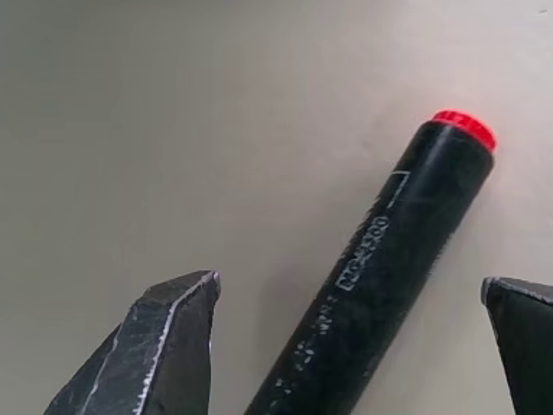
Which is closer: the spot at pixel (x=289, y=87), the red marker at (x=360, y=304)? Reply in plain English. The red marker at (x=360, y=304) is in front.
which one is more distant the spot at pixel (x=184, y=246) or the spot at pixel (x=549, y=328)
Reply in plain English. the spot at pixel (x=184, y=246)
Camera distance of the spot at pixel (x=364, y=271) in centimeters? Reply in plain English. 11.7 cm or so.
